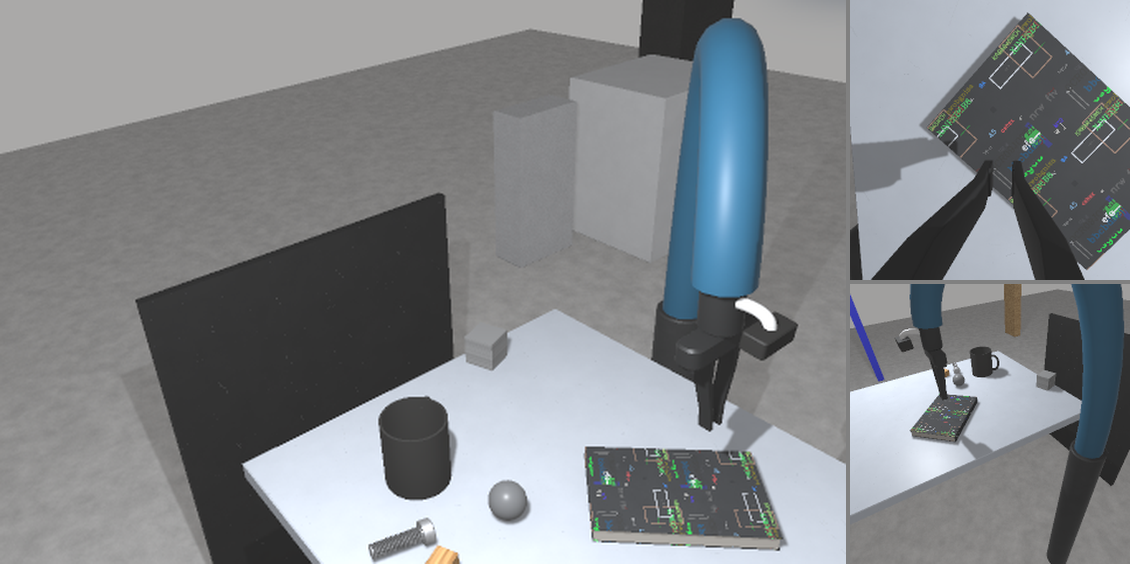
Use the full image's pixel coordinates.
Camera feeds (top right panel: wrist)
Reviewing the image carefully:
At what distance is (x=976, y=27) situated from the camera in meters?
0.245

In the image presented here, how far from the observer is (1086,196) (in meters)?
0.248

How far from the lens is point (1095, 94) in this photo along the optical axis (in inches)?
8.77

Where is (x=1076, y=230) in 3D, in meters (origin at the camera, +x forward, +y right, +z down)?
(0.258, 0.090, 0.089)

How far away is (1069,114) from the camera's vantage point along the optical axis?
232 millimetres

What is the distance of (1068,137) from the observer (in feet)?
0.777

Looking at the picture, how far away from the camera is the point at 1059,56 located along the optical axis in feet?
0.722

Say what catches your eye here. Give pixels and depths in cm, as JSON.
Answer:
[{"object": "book", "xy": [1060, 139], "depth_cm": 23.9}]

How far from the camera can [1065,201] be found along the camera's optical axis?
0.830 feet

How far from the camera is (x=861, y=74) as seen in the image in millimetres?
277
